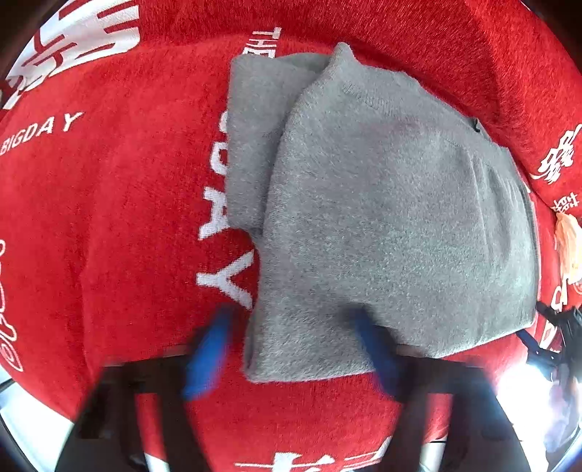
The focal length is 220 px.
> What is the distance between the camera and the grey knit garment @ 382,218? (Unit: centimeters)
13.4 centimeters
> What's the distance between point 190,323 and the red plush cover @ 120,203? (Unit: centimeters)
10.2 centimeters
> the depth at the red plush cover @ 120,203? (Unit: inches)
5.0 inches
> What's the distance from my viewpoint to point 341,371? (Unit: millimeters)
115 millimeters
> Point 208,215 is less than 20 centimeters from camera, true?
yes
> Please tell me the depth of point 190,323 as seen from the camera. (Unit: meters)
0.127 meters
